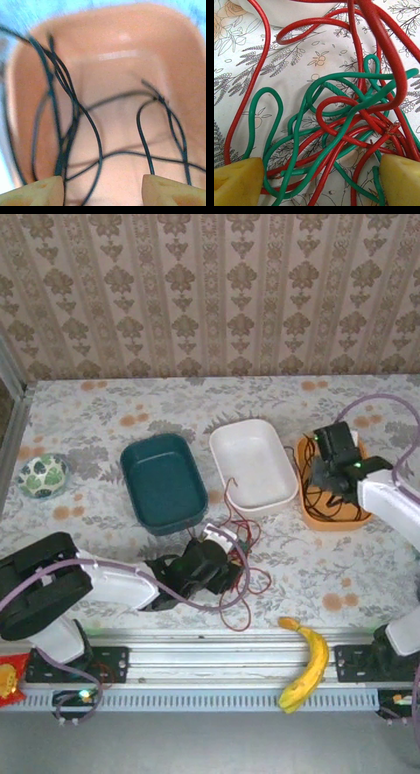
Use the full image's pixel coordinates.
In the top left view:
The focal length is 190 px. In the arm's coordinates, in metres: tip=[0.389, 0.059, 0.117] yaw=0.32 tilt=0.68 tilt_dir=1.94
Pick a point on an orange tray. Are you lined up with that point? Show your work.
Orange tray: at (204, 85)
Spot straight below the gripper: (105, 171)
Gap right in the image ≈ 0.084 m
Gap up in the image ≈ 0.069 m
Image right, in the arm's axes = (cos(yaw), sin(yaw)) = (cos(0.32), sin(0.32)) = (0.949, 0.315)
Image up, in the arm's axes = (-sin(yaw), cos(yaw)) = (-0.315, 0.949)
Move = gap right × image right + gap up × image up = 0.084 × (0.949, 0.315) + 0.069 × (-0.315, 0.949) = (0.058, 0.092) m
New position = tip + move = (0.389, 0.059) + (0.058, 0.092) = (0.447, 0.151) m
Length of the move = √(0.058² + 0.092²) = 0.109 m
Lined up (within 0.02 m)? 0.109 ≥ 0.02, so no
